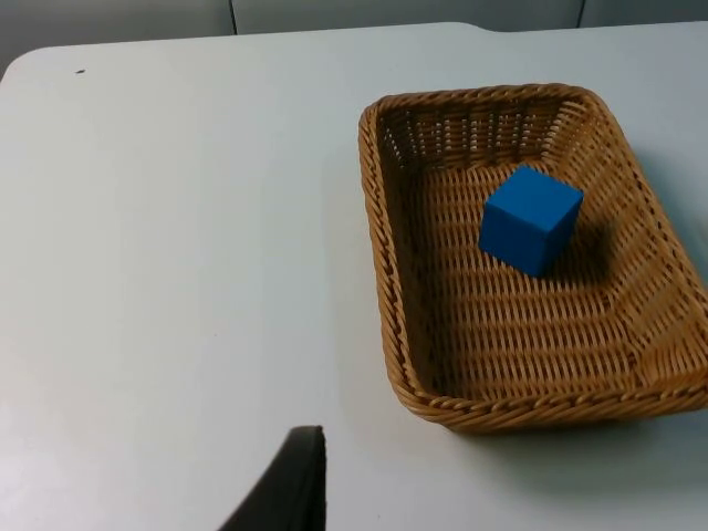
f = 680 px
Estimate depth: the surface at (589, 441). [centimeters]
It's 43.0 centimeters away.
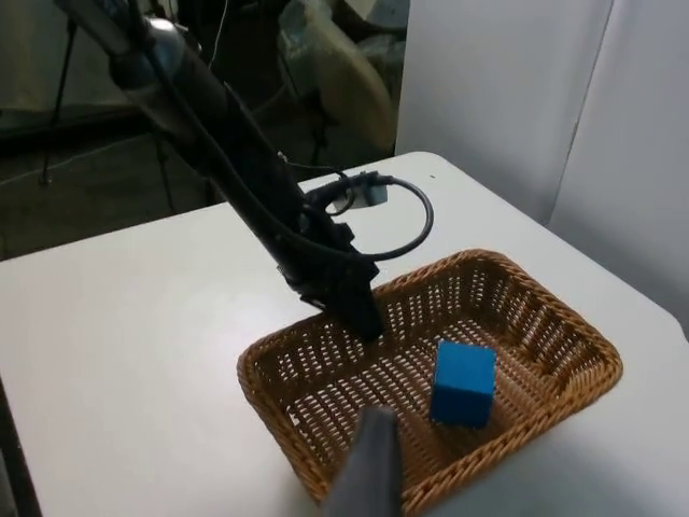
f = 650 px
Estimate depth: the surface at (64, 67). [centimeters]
It's 254.4 centimeters away.
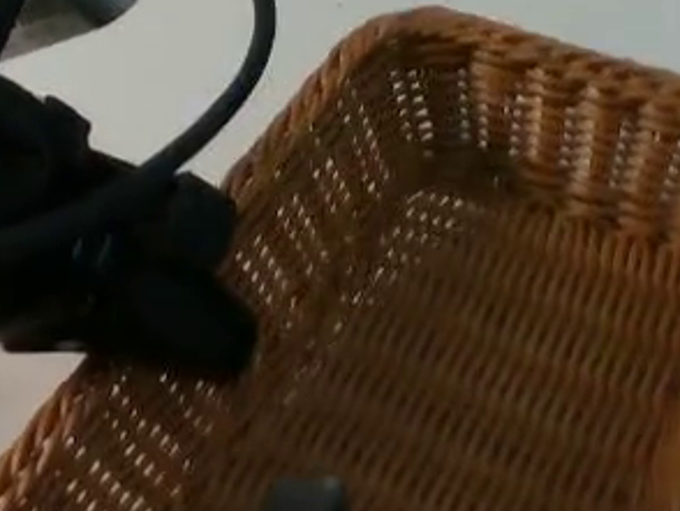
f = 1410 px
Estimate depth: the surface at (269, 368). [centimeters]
It's 52.2 centimeters away.
